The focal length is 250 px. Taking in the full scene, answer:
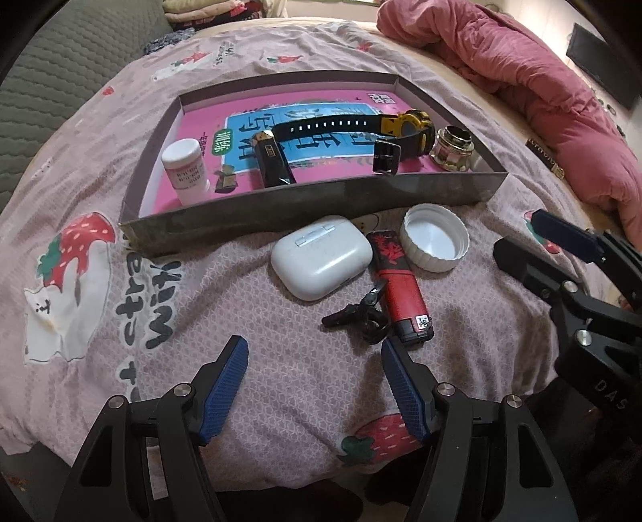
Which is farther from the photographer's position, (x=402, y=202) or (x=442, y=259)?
(x=402, y=202)

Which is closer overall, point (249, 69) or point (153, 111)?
point (153, 111)

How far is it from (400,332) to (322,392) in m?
0.052

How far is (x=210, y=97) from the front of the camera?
0.232m

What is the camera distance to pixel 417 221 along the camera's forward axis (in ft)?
0.548

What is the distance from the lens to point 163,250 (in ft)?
0.478

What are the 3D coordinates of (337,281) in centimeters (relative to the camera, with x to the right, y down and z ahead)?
(1.2, 0.3, 14.1)

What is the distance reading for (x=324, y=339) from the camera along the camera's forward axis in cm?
13.2

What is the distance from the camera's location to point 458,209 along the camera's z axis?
183 millimetres

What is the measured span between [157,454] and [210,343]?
8.2 centimetres

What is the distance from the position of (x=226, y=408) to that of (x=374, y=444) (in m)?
0.087

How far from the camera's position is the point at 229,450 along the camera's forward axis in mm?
104

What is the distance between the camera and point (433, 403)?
0.069 m

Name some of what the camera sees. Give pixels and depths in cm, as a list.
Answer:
- tray [305, 207]: 14.9 cm
- white earbud case [321, 261]: 14.1 cm

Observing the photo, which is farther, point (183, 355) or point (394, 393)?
point (183, 355)

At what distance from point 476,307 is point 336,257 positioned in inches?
3.90

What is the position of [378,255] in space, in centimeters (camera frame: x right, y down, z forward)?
(3.9, -1.3, 15.3)

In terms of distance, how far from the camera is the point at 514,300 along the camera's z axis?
14.1cm
